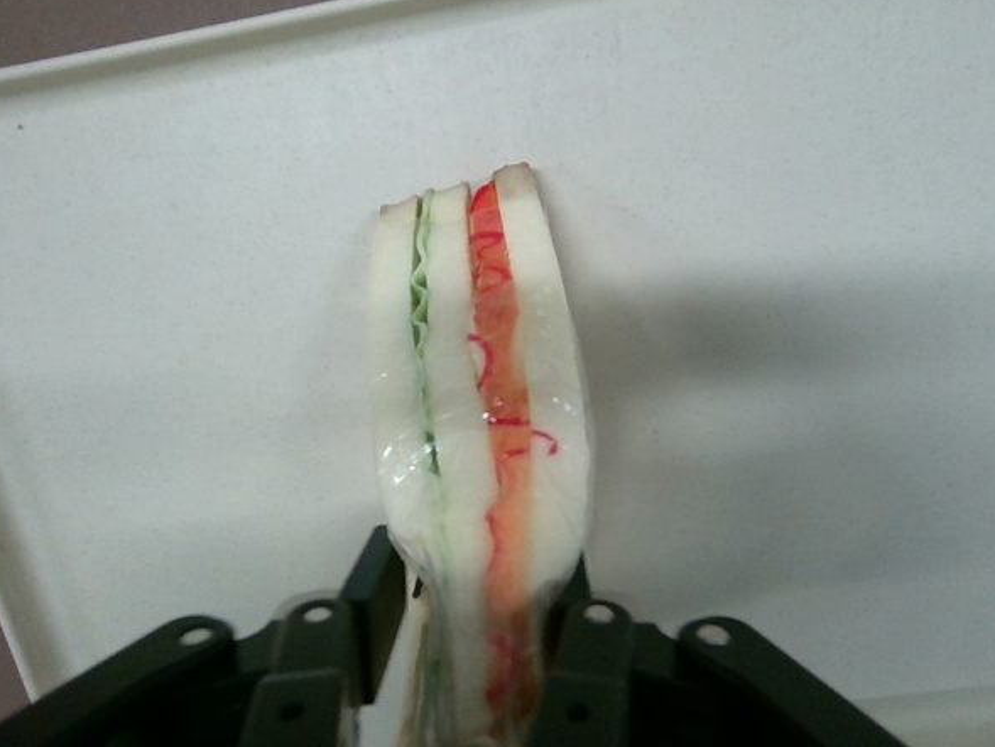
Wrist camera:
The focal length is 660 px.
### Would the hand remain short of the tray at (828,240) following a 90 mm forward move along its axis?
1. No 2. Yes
1. No

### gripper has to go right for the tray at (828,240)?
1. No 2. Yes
2. Yes

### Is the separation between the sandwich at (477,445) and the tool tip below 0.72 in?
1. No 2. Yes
1. No

